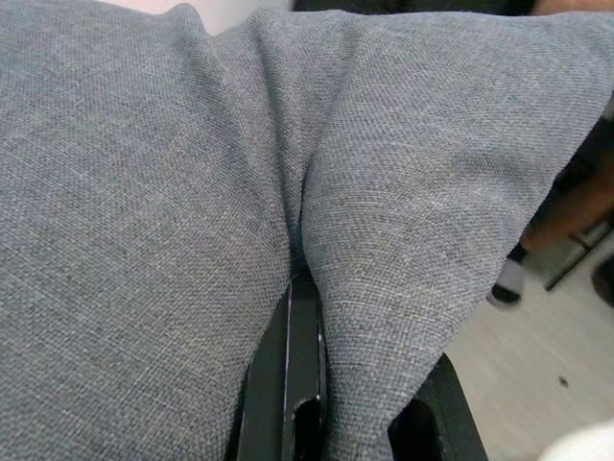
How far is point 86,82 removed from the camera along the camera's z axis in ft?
0.348

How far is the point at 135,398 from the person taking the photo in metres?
0.068

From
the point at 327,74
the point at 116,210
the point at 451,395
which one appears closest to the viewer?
the point at 451,395

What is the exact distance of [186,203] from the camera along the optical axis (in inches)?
3.64

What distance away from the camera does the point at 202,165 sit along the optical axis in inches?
3.92

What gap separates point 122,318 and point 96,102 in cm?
6.0

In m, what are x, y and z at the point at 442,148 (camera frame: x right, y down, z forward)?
(0.032, -0.018, 0.091)

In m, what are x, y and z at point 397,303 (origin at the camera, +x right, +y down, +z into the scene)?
(0.016, 0.013, 0.068)

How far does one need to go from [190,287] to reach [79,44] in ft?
0.280

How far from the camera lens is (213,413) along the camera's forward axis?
0.230 feet

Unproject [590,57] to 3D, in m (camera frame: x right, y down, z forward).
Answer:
(0.084, -0.050, 0.115)

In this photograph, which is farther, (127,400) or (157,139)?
(157,139)

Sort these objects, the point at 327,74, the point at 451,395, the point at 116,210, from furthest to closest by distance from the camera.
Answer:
1. the point at 327,74
2. the point at 116,210
3. the point at 451,395

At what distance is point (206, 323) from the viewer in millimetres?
79

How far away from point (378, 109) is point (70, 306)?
81mm

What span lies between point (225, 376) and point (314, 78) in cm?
8.7

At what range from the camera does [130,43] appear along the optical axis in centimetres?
12.0

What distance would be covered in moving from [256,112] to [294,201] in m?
0.031

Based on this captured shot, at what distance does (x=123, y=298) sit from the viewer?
77mm

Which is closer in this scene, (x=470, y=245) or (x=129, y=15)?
(x=470, y=245)

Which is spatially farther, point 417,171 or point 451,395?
point 417,171

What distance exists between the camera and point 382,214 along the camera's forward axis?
7.9 centimetres
